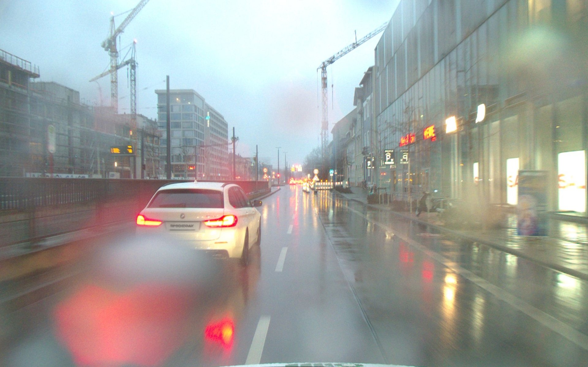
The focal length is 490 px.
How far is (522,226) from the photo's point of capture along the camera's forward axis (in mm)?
12409

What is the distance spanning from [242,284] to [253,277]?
18cm

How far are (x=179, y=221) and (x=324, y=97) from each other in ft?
189

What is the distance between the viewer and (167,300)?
23.2 ft

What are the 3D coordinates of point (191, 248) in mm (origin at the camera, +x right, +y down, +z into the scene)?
(-1557, 935, 7169)

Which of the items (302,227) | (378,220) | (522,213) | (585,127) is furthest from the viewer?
(302,227)

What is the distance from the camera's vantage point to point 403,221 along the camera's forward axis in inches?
1038

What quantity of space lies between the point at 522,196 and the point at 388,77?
43.2 metres

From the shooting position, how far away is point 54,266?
24.5ft

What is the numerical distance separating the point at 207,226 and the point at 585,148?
46.7ft

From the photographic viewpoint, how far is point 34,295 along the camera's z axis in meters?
6.32

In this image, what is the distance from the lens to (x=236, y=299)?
23.4 feet

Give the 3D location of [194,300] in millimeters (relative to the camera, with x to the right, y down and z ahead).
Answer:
(-1478, 1612, 6974)

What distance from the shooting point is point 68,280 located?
7.09 metres

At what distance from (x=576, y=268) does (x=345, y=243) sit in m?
54.8

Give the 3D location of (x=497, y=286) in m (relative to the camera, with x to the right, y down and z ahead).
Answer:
(3.04, 1.54, 7.56)

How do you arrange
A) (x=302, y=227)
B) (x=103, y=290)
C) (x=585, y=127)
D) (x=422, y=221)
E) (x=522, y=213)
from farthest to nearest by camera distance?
(x=302, y=227), (x=422, y=221), (x=585, y=127), (x=522, y=213), (x=103, y=290)

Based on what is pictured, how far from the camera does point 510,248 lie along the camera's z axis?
1173cm

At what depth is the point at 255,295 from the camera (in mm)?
7122

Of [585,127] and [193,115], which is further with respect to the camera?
[585,127]

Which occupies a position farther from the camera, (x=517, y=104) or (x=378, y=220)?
(x=378, y=220)

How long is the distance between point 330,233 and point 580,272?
64782 millimetres

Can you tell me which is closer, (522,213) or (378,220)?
(522,213)
